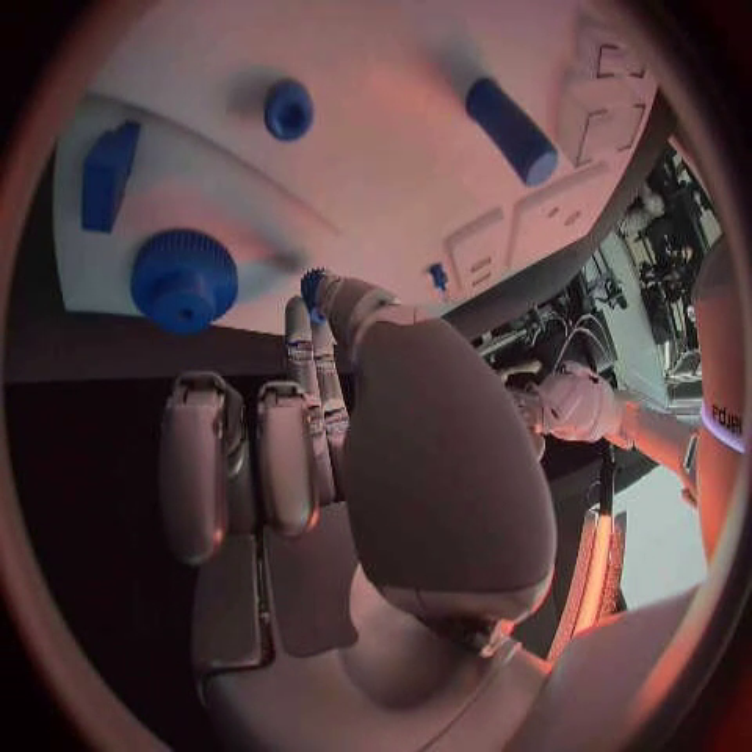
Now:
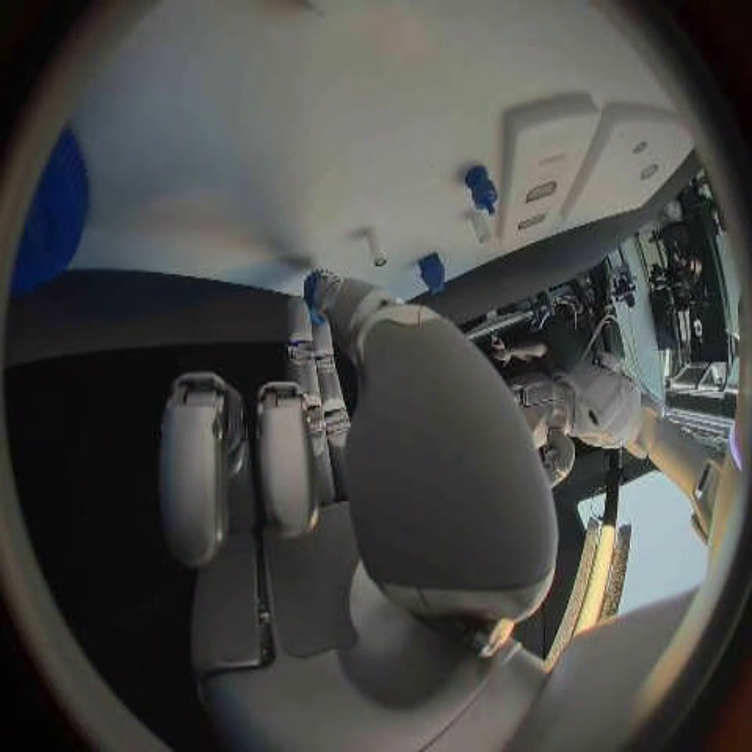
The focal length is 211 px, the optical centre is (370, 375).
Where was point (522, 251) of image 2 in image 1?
[486, 293]
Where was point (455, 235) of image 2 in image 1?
[428, 298]
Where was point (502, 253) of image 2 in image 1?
[466, 299]
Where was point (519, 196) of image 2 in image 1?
[465, 272]
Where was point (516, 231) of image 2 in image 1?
[472, 286]
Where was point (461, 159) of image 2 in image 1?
[423, 264]
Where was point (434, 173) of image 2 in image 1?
[409, 274]
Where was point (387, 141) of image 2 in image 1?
[382, 269]
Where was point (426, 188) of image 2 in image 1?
[405, 281]
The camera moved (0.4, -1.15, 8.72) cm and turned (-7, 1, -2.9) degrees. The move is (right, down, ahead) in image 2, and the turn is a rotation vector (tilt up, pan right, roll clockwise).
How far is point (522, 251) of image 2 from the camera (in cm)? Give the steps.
Match in image 1: (486, 293)
Lens distortion: too large to triangulate
Depth ~ 19.5 cm
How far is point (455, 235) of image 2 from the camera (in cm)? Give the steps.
Match in image 1: (428, 298)
Lens distortion: too large to triangulate
Depth ~ 14.5 cm
